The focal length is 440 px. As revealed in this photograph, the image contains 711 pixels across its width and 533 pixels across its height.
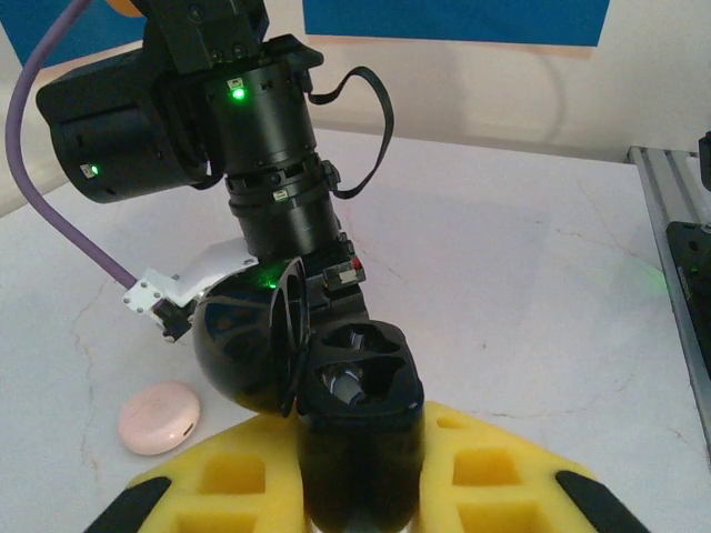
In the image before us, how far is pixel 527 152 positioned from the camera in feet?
1.969

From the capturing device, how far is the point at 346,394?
71 millimetres

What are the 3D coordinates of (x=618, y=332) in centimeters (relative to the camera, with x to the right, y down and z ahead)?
(20.4, 5.2, 33.7)

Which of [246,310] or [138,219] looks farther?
[138,219]

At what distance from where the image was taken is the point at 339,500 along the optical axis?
2.53 inches

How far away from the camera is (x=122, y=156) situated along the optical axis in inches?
8.56

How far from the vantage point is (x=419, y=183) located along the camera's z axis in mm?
540

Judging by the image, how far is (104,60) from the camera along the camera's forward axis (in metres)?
0.215

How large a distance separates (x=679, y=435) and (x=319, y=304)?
0.783ft

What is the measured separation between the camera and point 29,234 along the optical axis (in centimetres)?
48.2

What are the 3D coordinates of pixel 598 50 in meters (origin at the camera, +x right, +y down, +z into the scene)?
(0.312, -0.278, 0.557)

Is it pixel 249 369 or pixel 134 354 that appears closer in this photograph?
pixel 249 369

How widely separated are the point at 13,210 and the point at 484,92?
0.658 metres

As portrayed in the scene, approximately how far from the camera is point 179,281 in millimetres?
257

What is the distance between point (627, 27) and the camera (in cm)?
53.3

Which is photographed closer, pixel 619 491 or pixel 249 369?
pixel 249 369

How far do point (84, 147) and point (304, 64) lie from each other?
0.388ft

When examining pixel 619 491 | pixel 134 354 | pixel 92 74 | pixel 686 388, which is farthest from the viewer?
pixel 134 354

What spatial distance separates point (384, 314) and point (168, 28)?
0.252 m

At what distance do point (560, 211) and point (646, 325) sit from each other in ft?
0.571

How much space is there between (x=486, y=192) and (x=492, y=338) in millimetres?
235

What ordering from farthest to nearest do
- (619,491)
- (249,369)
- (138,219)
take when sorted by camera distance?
(138,219) → (619,491) → (249,369)

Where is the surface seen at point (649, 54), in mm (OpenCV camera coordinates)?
(367, -264, 541)
